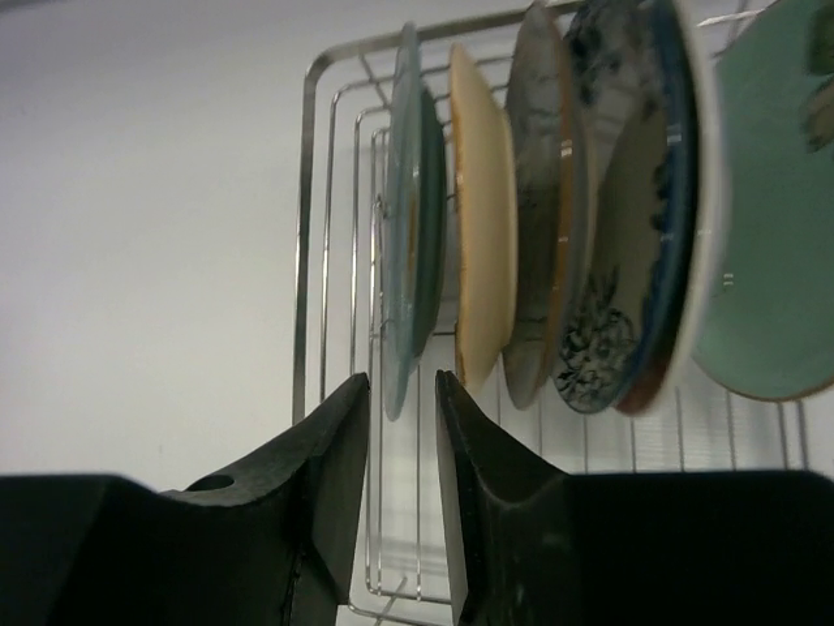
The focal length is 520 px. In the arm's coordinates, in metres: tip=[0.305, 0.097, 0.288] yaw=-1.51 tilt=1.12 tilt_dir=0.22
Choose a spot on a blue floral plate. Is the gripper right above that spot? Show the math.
Blue floral plate: pixel (635, 94)
Spot straight below the gripper: (521, 411)
Error right in the image ≈ 0.081 m
Error up in the image ≈ 0.135 m
Image right, in the arm's axes = (cos(yaw), sin(yaw)) = (cos(-1.51), sin(-1.51)) = (0.061, -0.998)
Image up, in the arm's axes = (-sin(yaw), cos(yaw)) = (0.998, 0.061)
Move = error right × image right + error up × image up = 0.081 × (0.061, -0.998) + 0.135 × (0.998, 0.061) = (0.140, -0.073) m
New position = tip + move = (0.305, 0.097) + (0.140, -0.073) = (0.445, 0.024) m
Distance to move = √(0.140² + (-0.073)²) = 0.158 m
Lined up (within 0.02 m)? 0.158 ≥ 0.02, so no
